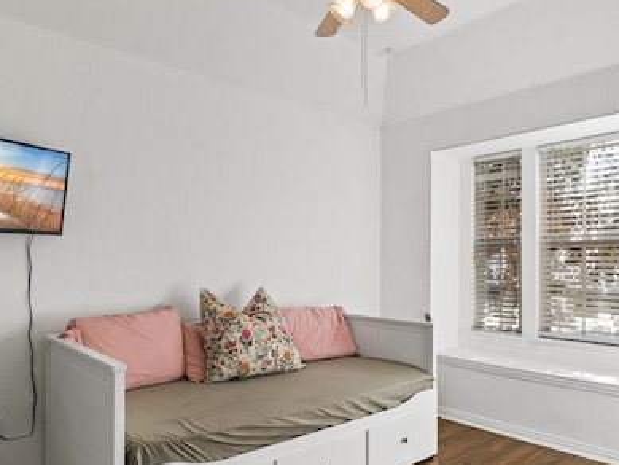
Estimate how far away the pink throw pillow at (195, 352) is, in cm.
270.9
